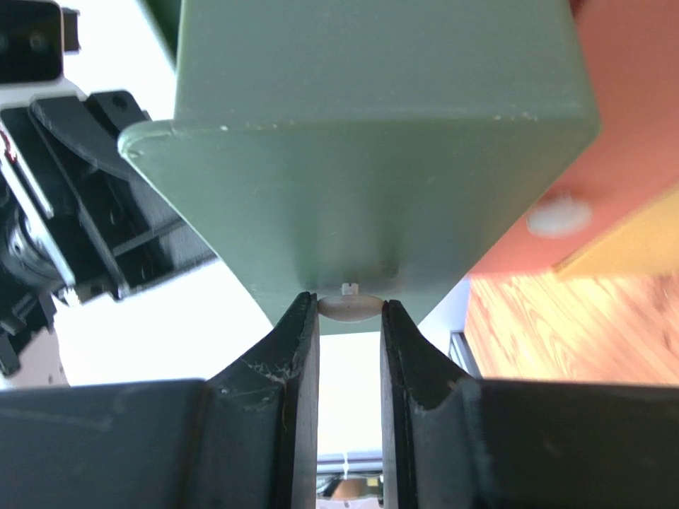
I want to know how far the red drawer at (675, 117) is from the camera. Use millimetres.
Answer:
It's about 108 millimetres away.
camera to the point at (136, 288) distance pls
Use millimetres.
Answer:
Around 227 millimetres.
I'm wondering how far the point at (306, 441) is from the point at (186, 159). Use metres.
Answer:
That's roughly 0.066 metres.
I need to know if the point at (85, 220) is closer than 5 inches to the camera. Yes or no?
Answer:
No
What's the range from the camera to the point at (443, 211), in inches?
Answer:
3.5 inches, roughly.
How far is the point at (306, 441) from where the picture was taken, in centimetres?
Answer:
It's about 10.1 centimetres away.
